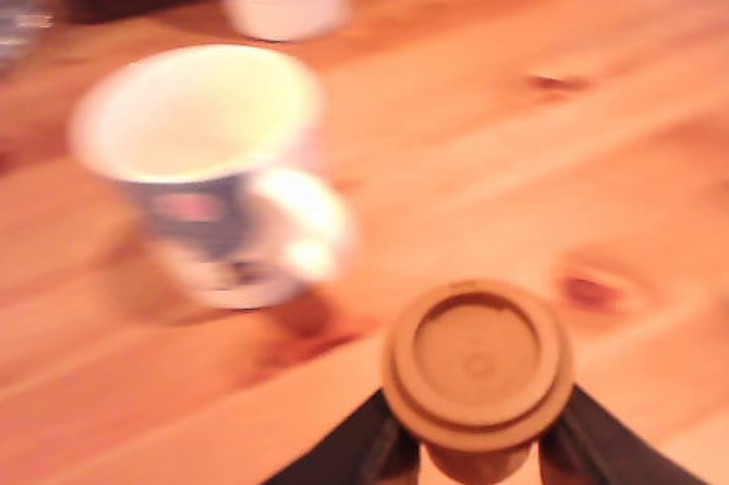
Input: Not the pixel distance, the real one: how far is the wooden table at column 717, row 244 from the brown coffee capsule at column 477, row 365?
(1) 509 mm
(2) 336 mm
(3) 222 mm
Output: (3) 222 mm
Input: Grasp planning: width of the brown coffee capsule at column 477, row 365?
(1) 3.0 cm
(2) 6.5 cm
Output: (1) 3.0 cm
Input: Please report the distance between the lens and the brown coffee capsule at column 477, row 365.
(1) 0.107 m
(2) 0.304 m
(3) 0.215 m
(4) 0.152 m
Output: (1) 0.107 m
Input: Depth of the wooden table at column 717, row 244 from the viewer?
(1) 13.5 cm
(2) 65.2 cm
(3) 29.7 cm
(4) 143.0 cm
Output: (3) 29.7 cm
